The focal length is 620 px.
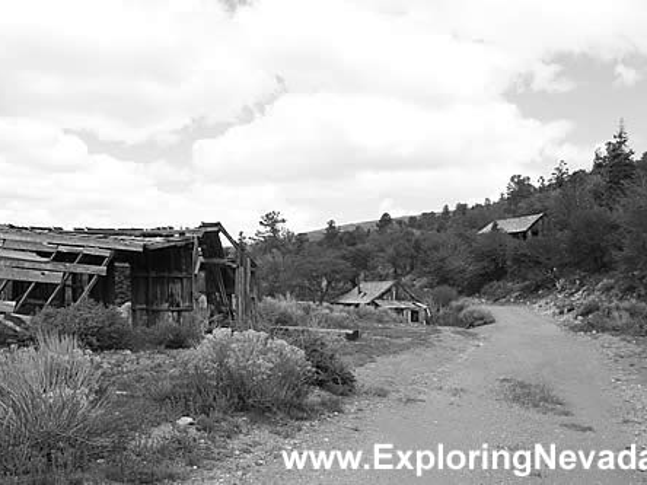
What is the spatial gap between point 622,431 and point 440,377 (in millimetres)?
5006

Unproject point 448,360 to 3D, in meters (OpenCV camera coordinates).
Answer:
(3.37, 3.19, 16.60)

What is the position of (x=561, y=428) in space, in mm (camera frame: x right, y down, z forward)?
(3407, 2668, 8749)

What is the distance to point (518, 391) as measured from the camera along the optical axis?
1160 cm

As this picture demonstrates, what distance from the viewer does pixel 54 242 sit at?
15712 millimetres

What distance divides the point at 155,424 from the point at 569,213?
176ft

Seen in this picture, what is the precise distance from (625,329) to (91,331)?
20.1 meters

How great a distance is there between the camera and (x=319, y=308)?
32.9 meters

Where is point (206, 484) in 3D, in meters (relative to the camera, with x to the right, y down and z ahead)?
(-1.11, 2.30, 5.90)

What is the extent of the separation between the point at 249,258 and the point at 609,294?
2418 cm

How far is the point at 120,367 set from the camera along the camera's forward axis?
11246mm

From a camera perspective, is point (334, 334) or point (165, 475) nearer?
point (165, 475)

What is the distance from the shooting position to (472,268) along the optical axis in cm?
6104

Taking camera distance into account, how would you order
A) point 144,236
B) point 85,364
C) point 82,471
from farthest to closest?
point 144,236 > point 85,364 > point 82,471

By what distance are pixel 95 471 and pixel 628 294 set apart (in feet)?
110

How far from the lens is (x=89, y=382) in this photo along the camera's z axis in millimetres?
6951

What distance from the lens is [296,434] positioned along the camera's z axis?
7.97 metres

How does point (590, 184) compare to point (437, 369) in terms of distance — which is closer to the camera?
point (437, 369)

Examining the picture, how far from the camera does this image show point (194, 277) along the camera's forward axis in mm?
17796

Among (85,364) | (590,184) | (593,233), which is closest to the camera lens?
(85,364)

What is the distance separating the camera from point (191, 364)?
9.04 meters

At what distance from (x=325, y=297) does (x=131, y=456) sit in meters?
56.4

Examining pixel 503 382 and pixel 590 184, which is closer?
pixel 503 382
